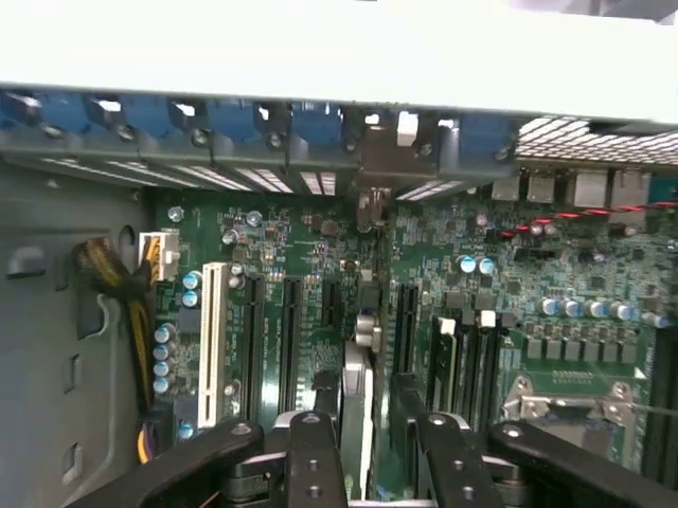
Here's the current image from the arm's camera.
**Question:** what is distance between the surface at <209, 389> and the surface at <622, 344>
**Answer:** 22.3 cm

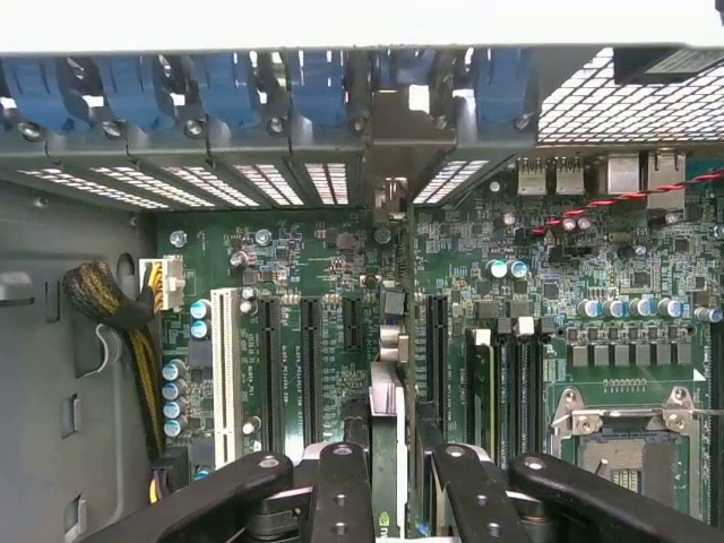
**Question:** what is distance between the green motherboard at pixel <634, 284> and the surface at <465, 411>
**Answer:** 10.6 cm

